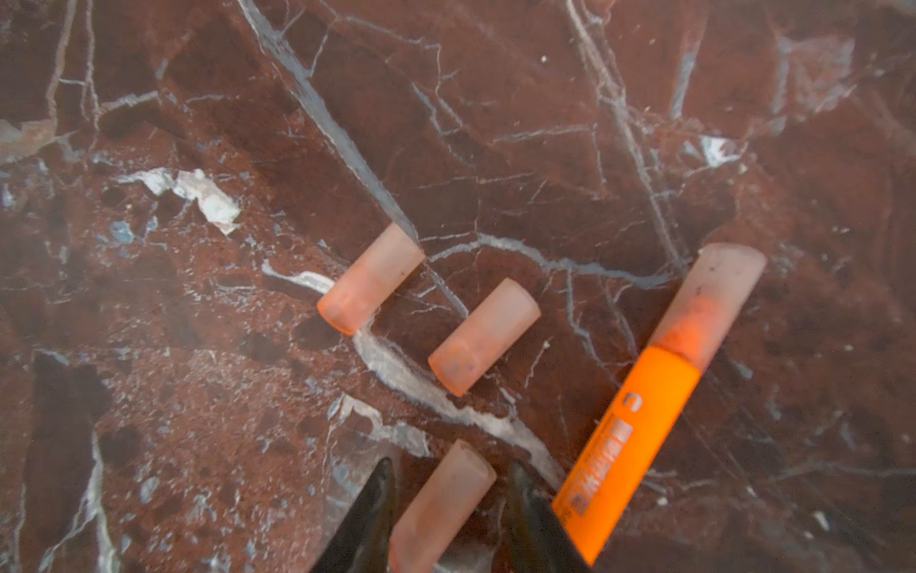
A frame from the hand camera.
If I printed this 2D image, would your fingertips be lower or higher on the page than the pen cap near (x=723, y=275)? lower
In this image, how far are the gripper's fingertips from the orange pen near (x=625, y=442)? 2.0 in
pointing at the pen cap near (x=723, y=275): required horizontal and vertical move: 3.3 in right, 1.9 in up
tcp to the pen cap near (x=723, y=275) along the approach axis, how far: 1.0 in
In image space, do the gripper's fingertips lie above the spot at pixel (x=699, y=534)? yes
